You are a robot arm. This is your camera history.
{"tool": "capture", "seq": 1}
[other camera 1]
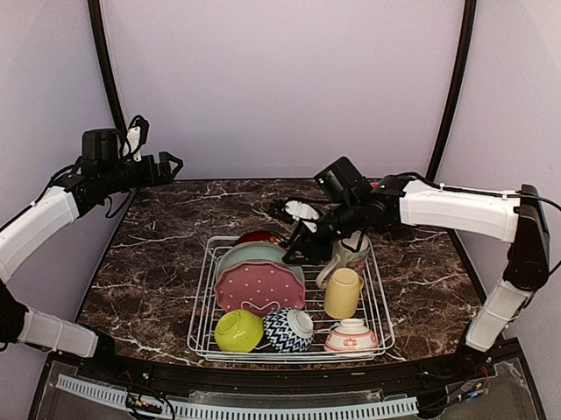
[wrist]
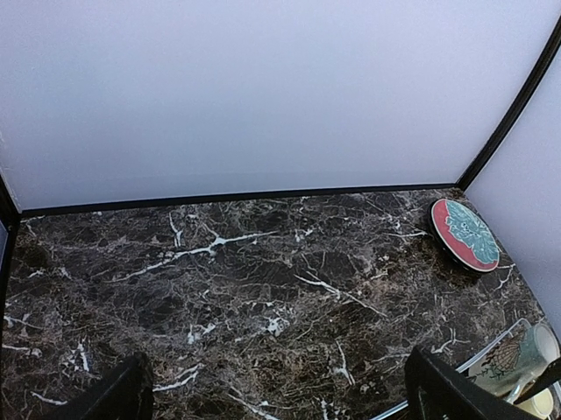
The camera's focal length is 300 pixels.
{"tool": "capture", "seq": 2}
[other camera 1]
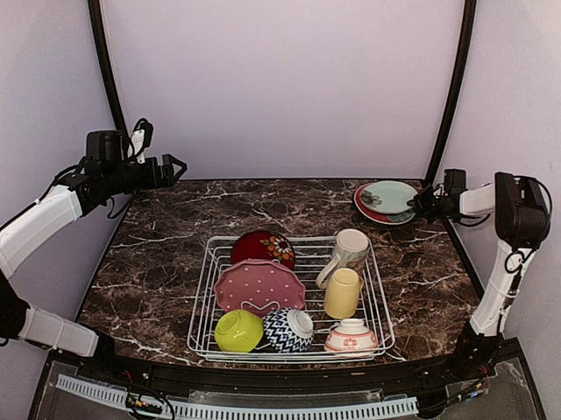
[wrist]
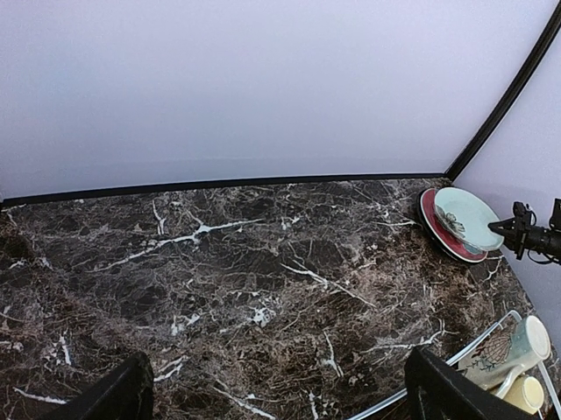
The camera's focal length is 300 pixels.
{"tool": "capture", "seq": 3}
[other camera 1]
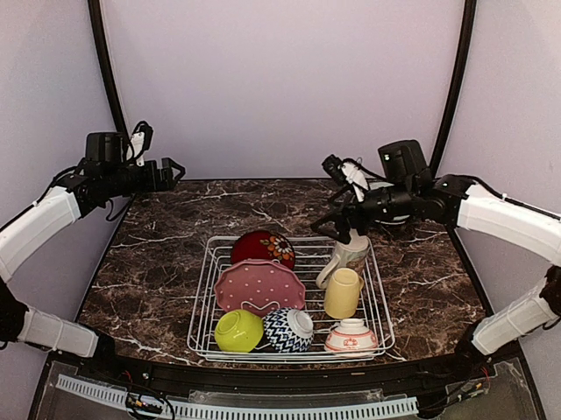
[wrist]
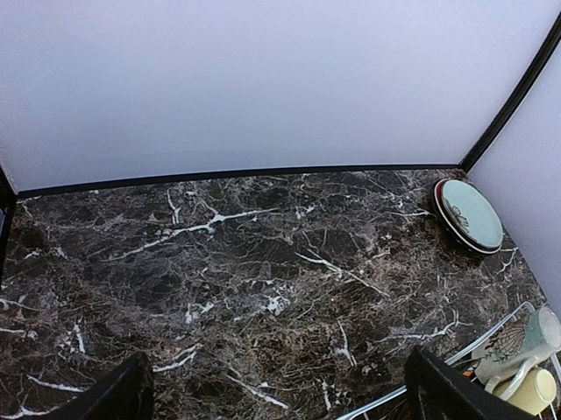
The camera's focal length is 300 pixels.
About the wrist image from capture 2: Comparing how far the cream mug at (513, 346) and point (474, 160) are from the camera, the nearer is the cream mug at (513, 346).
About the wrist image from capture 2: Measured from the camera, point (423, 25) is 41.6 cm away.
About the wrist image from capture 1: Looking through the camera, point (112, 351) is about 31.7 cm away.
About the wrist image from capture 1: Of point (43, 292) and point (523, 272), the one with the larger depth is point (523, 272).
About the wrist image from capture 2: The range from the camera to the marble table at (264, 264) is 45.0 cm.
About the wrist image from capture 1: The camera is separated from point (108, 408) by 6.2 cm.
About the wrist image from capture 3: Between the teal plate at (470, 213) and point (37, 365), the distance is 84.4 cm.
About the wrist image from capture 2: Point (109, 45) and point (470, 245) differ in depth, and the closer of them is point (109, 45).
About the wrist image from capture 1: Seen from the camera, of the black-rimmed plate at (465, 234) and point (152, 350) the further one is the black-rimmed plate at (465, 234).
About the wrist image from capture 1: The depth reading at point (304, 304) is 43.6 cm.
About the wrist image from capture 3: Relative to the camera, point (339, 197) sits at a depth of 56.6 cm.
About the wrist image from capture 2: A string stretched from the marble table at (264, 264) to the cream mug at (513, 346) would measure 39.9 cm.
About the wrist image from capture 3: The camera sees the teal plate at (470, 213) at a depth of 59.9 cm.
